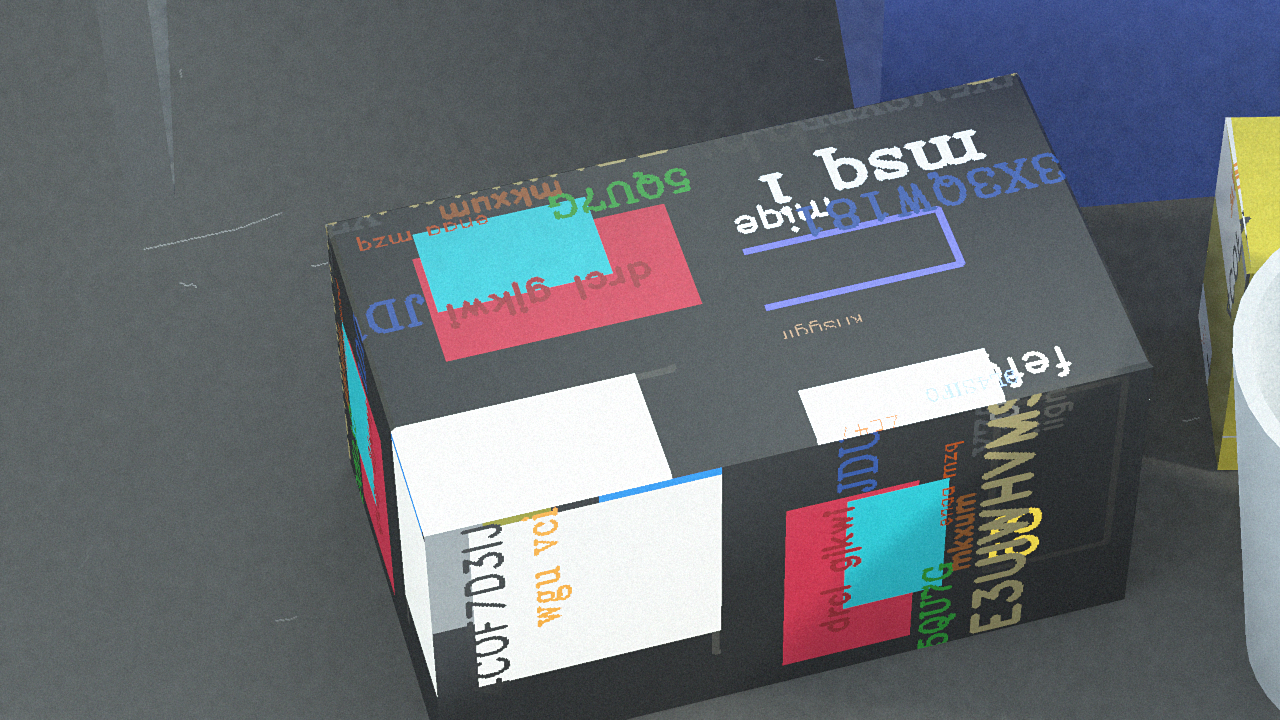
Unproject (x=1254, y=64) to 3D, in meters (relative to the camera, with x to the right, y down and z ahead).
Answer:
(0.115, -0.055, 0.821)

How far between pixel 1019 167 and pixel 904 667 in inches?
3.61

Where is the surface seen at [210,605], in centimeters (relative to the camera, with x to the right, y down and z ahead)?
(-7.7, 4.4, 79.0)

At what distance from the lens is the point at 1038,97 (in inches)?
32.36

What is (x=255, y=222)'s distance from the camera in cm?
84.8

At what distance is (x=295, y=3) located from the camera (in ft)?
2.902

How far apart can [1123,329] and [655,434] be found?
8.2cm

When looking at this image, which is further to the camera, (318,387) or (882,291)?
(318,387)

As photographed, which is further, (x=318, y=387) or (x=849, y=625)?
(x=318, y=387)

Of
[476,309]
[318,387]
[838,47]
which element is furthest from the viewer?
[838,47]

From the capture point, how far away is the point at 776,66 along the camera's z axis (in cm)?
87.2

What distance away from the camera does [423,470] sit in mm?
723

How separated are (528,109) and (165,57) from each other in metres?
0.147

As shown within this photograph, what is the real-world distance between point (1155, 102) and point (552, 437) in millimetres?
162

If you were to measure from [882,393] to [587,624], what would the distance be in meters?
0.065

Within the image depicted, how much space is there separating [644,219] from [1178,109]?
12.6cm

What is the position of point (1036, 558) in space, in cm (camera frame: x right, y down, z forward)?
(7.0, 3.5, 77.0)

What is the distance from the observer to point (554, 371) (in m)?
0.736

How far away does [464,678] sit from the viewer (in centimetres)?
74.9

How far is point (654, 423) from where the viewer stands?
2.390 feet

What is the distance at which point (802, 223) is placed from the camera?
2.480 ft

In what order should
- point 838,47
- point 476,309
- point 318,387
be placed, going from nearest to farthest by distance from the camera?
point 476,309, point 318,387, point 838,47
